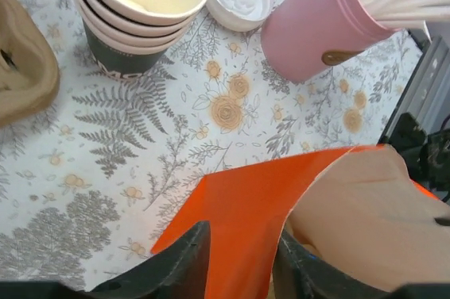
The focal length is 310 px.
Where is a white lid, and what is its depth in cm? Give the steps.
Location: (237, 15)
Endpoints: (212, 15), (268, 15)
Apparent size = 268 - 212 = 56 px
True size ≈ 6.9 cm
Depth = focal length × true size / apparent size = 310 × 6.9 / 56 = 38.2 cm
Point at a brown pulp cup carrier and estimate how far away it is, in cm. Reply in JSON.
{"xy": [27, 73], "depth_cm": 26.6}
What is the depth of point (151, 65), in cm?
31.1
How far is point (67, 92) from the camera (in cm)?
31.6
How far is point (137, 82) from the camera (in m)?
0.347
